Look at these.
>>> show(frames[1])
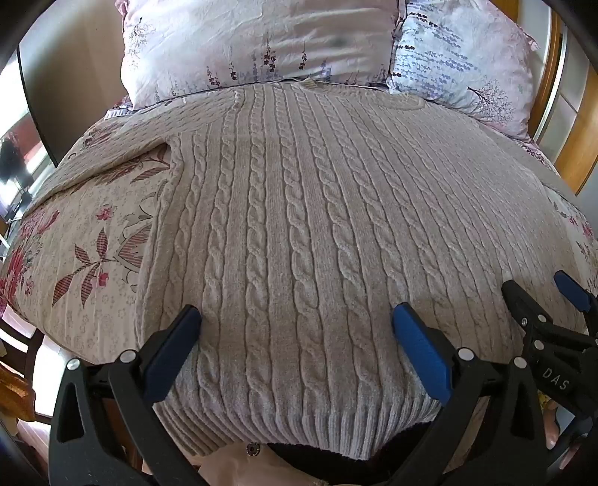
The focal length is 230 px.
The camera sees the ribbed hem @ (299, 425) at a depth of 8.0 cm.
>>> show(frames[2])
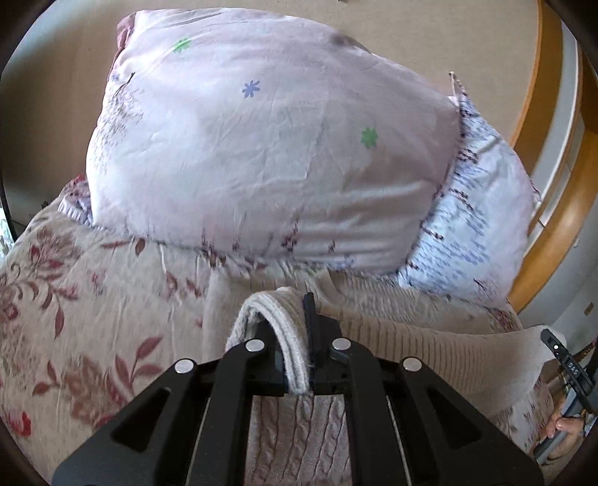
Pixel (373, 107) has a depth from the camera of 21.2 cm.
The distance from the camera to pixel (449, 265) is 34.0 cm.
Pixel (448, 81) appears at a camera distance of 28.2 cm.
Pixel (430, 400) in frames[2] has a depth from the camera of 5.2 cm.
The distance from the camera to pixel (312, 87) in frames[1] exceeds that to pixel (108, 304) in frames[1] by 19.4 cm.
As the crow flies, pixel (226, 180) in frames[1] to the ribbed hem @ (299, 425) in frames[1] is 16.6 cm.
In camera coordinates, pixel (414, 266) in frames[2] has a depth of 36.0 cm.
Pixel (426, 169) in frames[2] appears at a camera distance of 28.1 cm.
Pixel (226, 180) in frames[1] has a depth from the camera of 16.6 cm.
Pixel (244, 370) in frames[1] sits 9.2 cm from the camera.
